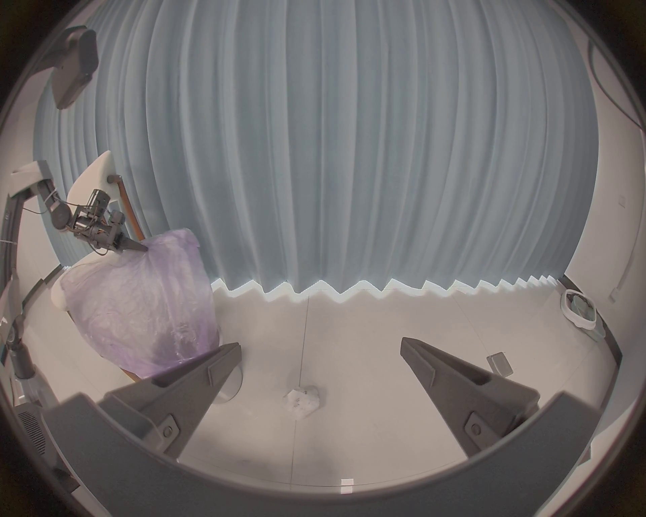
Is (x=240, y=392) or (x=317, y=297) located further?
(x=317, y=297)

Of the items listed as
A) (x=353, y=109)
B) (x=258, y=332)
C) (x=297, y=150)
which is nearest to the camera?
(x=353, y=109)

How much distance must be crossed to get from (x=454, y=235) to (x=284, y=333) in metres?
0.83

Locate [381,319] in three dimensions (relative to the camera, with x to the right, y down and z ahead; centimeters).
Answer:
(24.6, 24.9, 68.0)

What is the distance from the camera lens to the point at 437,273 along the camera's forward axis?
777 millimetres

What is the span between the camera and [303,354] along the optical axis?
58.0 centimetres

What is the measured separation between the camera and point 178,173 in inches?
21.62

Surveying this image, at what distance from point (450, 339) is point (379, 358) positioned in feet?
1.00

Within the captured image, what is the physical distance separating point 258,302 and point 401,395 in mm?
703

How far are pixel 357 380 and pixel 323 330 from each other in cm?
23.0

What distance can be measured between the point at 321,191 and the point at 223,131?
43.8cm

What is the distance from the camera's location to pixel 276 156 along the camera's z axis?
536mm

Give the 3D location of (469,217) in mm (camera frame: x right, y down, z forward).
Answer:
(628, -180, 597)

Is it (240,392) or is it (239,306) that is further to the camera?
(239,306)

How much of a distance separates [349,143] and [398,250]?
1.535 feet

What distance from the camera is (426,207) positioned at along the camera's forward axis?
0.61m

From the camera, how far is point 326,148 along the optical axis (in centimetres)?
54.2

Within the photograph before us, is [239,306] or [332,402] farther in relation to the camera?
[239,306]

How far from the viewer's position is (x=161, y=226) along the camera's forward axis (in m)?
0.66

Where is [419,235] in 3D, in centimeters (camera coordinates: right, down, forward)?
(41.2, -10.1, 68.0)

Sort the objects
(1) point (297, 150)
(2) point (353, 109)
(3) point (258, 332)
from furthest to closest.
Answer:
(3) point (258, 332) > (1) point (297, 150) > (2) point (353, 109)

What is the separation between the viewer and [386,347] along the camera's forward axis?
575 millimetres

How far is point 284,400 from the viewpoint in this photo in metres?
0.42
